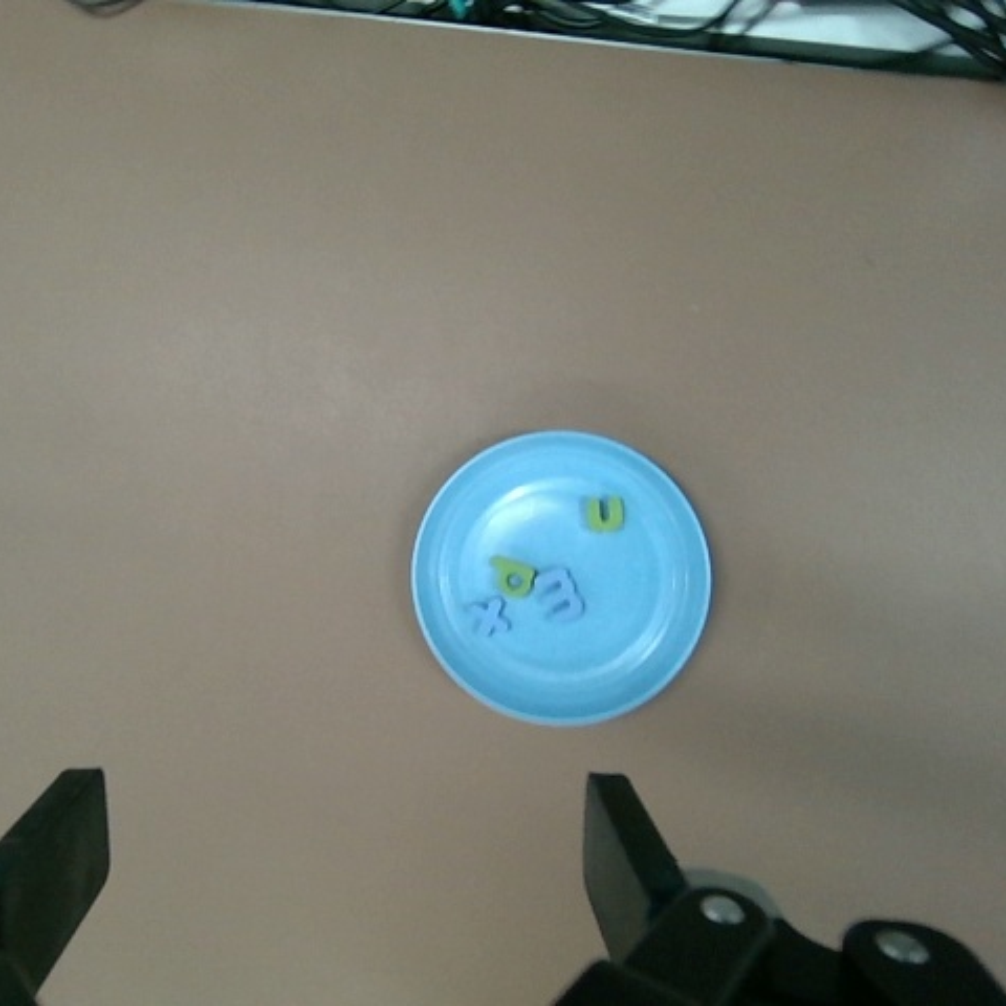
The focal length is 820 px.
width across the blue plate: 0.199 metres
